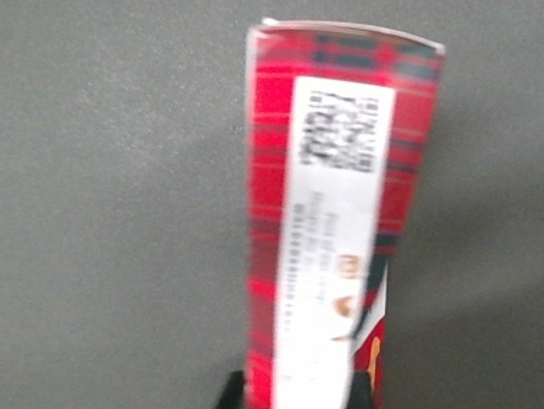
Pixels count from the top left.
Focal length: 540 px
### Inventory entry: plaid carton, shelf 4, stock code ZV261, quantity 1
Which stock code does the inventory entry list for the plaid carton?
ZV261

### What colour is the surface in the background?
The background surface is grey.

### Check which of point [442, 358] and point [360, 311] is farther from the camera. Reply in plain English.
Ranking point [442, 358] and point [360, 311] by depth, the farther comes out as point [442, 358].

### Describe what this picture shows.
A red plaid box with a white label bearing a square code and small print is seen up close against a plain grey surface, with dark gripper tips at the bottom edge.

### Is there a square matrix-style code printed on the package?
Yes, there is.

